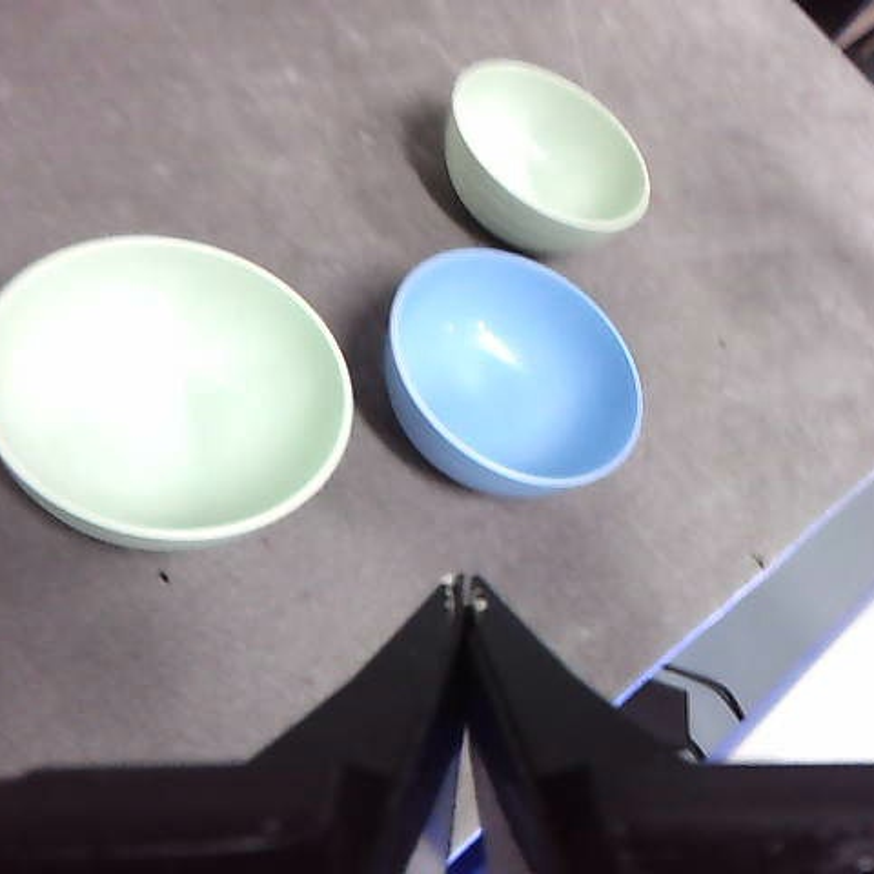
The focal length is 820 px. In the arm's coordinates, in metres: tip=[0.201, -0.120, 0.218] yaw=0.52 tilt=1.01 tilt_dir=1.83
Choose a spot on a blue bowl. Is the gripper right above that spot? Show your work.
Blue bowl: at (514, 372)
Spot straight below the gripper: (240, 831)
Offset right in the picture: about 0.115 m
Offset up in the picture: about 0.239 m
Picture right, in the arm's axes = (cos(yaw), sin(yaw)) = (cos(0.52), sin(0.52)) = (0.868, 0.497)
Picture up, in the arm's axes = (-sin(yaw), cos(yaw)) = (-0.497, 0.868)
Move = offset right * picture right + offset up * picture up = 0.115 * (0.868, 0.497) + 0.239 * (-0.497, 0.868) = (-0.019, 0.265) m
Goal = tip + move = (0.201, -0.120) + (-0.019, 0.265) = (0.182, 0.145) m
Distance to move = sqrt((-0.019)^2 + 0.265^2) = 0.266 m
Lined up (within 0.02 m)? 0.266 >= 0.02, so no
